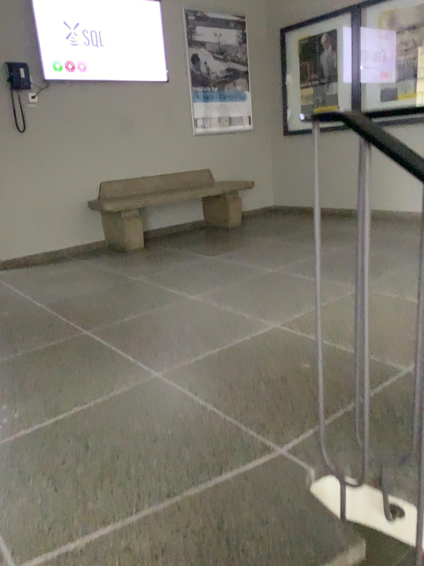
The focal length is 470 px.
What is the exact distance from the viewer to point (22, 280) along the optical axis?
11.6ft

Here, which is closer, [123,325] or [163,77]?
[123,325]

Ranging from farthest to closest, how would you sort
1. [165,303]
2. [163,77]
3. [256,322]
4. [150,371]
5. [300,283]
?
[163,77] > [300,283] > [165,303] > [256,322] > [150,371]

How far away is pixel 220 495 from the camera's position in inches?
48.3

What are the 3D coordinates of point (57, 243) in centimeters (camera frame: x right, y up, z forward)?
(-139, 30, 424)

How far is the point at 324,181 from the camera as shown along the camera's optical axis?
5.00 m

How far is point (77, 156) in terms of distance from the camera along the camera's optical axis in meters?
4.25

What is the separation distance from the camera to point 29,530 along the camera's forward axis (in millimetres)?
1159

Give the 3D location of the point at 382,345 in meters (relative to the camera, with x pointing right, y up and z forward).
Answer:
(0.76, -0.30, 2.08)

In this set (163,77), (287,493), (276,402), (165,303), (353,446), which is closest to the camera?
(287,493)

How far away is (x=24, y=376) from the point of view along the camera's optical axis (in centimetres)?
198

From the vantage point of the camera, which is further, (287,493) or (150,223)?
(150,223)

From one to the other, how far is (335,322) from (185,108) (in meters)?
3.37

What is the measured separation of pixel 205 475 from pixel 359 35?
4530 millimetres

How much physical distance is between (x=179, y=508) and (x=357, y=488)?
1.62 feet

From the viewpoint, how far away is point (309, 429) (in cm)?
147

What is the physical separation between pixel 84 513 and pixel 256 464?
478mm

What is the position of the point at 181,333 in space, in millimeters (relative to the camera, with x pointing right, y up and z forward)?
(-149, -283, 2328)

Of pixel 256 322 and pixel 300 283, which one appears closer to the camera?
pixel 256 322

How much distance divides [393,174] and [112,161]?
2.69m

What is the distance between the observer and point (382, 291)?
268 centimetres

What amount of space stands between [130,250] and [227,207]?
46.1 inches

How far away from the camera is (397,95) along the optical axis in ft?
14.2
